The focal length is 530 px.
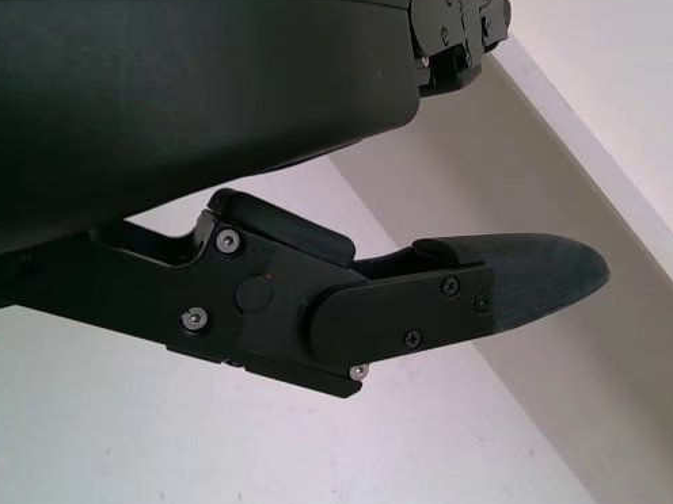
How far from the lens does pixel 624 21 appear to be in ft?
1.221

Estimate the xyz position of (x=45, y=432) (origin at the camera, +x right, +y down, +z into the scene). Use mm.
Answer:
(-100, 62, 191)

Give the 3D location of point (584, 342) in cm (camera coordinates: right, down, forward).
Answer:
(18.9, 6.9, 39.6)

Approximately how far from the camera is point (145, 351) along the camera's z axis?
22.9 centimetres

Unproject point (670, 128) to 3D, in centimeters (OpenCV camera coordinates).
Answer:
(24.5, -9.1, 37.0)

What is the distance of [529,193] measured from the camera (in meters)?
0.393

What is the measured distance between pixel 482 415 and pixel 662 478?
6.29 inches

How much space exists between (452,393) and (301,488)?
5.93 inches

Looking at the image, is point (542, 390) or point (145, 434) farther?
point (542, 390)

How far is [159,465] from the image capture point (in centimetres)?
21.0

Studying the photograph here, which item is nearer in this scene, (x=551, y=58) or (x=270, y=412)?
(x=270, y=412)

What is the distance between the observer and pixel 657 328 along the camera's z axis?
37.4 centimetres

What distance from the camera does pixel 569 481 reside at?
40.1 centimetres

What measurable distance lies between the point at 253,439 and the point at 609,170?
0.279 metres

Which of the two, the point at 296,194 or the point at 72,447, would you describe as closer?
the point at 72,447

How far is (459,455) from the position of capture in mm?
333

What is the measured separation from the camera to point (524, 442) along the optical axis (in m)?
0.390

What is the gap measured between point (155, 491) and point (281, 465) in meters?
0.060

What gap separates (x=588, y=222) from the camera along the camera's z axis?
37.7 cm

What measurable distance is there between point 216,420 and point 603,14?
14.92 inches

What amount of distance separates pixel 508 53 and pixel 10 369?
337 millimetres
